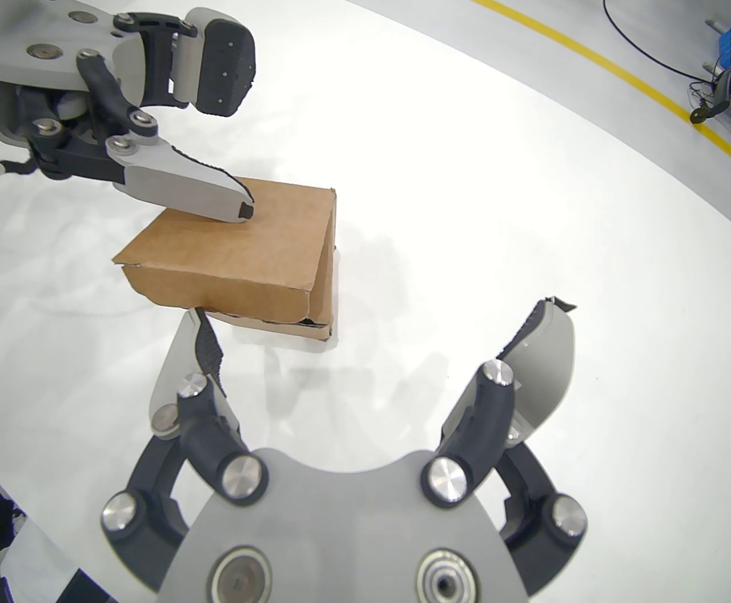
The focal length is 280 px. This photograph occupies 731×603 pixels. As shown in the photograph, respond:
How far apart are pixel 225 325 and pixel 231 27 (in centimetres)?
19.7

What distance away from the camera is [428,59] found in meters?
0.286

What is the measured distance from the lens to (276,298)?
0.362 ft

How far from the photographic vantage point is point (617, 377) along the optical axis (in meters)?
0.214

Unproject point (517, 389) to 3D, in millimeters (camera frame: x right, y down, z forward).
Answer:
(47, 29, 77)

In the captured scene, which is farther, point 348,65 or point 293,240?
point 348,65

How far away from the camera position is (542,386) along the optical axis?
74 mm

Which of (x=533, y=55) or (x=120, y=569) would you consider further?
(x=533, y=55)

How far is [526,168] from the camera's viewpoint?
25.7 cm

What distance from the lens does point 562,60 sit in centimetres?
115.1

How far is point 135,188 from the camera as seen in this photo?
105 mm

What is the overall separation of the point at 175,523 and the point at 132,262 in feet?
0.290

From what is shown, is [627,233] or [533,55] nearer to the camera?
[627,233]

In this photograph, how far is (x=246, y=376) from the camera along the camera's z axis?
0.692 ft

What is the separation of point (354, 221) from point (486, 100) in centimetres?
20.0

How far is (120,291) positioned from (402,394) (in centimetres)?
24.6

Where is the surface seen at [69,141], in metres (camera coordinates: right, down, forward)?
(-0.106, -0.055, 0.094)

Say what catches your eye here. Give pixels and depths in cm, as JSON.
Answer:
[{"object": "carton", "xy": [244, 257], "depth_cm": 11.2}]
